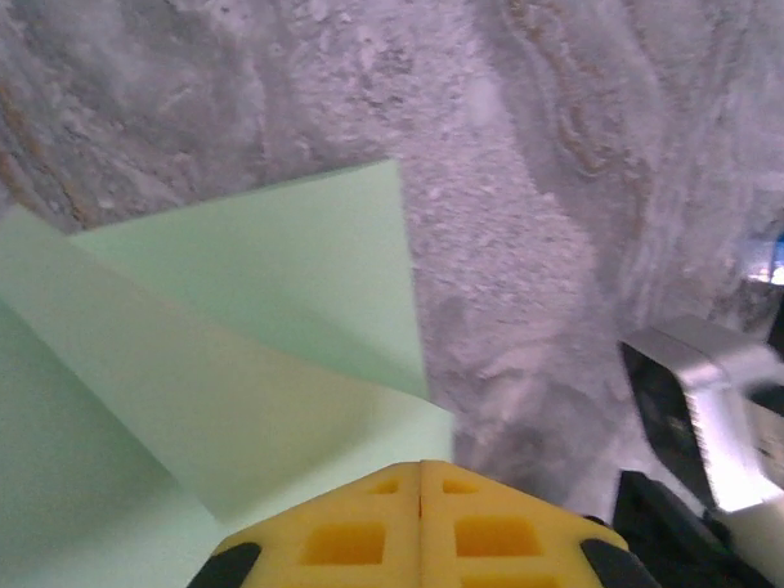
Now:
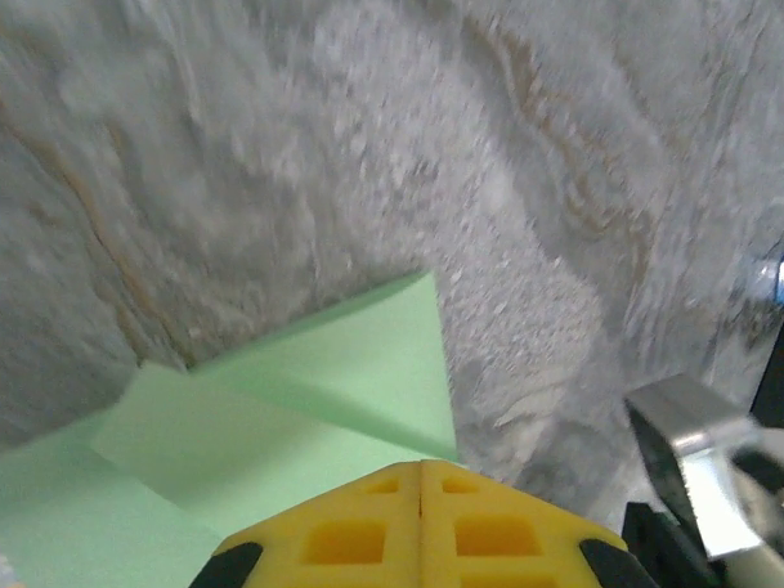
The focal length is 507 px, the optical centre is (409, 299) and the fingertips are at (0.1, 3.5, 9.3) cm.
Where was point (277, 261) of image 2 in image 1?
[215, 132]
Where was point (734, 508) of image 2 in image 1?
[750, 452]
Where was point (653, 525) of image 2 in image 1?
[651, 496]
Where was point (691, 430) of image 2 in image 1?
[701, 363]
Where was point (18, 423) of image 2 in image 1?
out of view
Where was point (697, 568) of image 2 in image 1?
[700, 536]
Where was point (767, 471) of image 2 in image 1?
out of view
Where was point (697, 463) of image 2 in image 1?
[708, 398]
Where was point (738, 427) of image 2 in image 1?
[755, 359]
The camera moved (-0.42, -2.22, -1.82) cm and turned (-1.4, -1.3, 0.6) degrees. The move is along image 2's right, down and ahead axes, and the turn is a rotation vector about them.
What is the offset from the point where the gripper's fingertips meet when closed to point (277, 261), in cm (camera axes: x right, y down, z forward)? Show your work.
Match in image 1: (215, 132)
Lens distortion: small
Corrected for the turn = (215, 132) rotated by (1.4, 1.3, -0.6) degrees = (225, 122)
Parallax in y = 122 - 261 = -139 px
Pixels from centre = 122 - 299 = -177 px
Depth = (focal length × move down - pixels from centre × move ahead) / parallax = (507 × (-2.22) - (-177) × (-1.82)) / (-139) = (-1125.54 - 322.14) / (-139) = -1447.68 / (-139) = 10.4 cm
Right of the camera = (x - centre x) × depth / focal length = (277 - 409) × 10.4 / 507 = -2.7 cm
Down from the camera = (y - centre y) × depth / focal length = (261 - 299) × 10.4 / 507 = -0.8 cm
Offset = (right, down, depth) - fingertips = (-2.7, -0.8, 10.4) - (0.1, 3.5, 9.3) = (-2.8, -4.3, 1.1) cm
Would closing now pinch that exact spot? no
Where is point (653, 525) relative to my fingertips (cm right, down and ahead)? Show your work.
Match in image 1: (651, 496)
Lens distortion: small
Corrected for the turn = (651, 496) rotated by (1.4, 1.3, -0.6) degrees = (665, 481)
Parallax in y = 481 - 525 = -44 px
Pixels from centre = 481 - 299 = 182 px
Depth = (focal length × move down - pixels from centre × move ahead) / parallax = (507 × (-2.22) - 182 × (-1.82)) / (-44) = (-1125.54 - (-331.24)) / (-44) = -794.3 / (-44) = 18.1 cm
Right of the camera ≈ 8.9 cm
Down from the camera ≈ 8.2 cm
Offset = (right, down, depth) - fingertips = (8.9, 8.2, 18.1) - (0.1, 3.5, 9.3) = (8.8, 4.7, 8.8) cm
Would closing now pinch that exact spot? no
